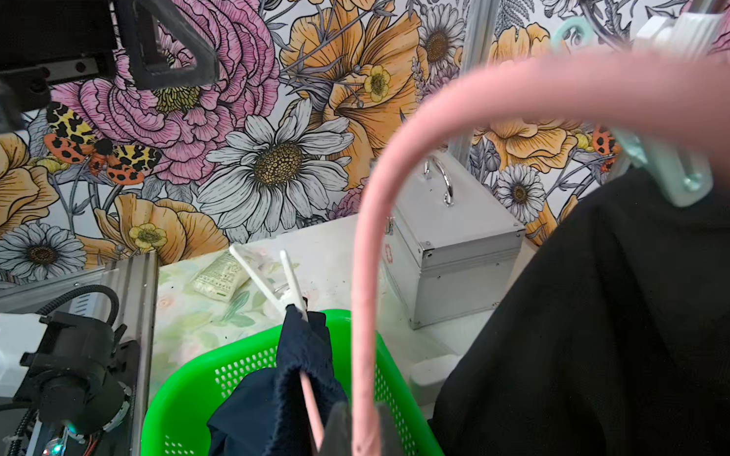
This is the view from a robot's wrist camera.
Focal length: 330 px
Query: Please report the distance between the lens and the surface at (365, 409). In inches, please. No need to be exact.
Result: 3 in.
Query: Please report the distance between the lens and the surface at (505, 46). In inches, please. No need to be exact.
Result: 26 in.
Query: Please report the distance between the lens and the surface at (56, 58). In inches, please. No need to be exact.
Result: 7 in.
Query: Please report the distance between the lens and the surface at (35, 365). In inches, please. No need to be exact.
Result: 12 in.
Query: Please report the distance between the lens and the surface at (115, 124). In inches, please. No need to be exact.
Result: 21 in.
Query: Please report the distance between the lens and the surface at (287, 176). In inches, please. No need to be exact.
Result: 27 in.
